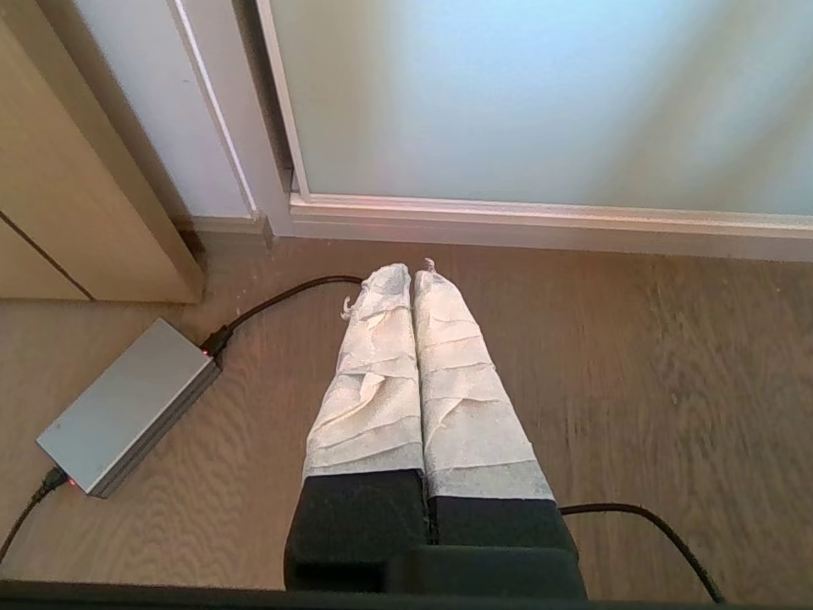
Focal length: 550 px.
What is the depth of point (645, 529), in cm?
64.9
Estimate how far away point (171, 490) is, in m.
0.691
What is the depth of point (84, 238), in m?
0.628
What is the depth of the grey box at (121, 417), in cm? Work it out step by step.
Physical size ≈ 21.0 cm
Edge pixels: (67, 472), (193, 346)
Size in the image = √((193 − 67)² + (472 − 346)²) = 178 px
Depth = focal length × physical size / size in the image = 550 × 21.0 / 178 = 64.9 cm
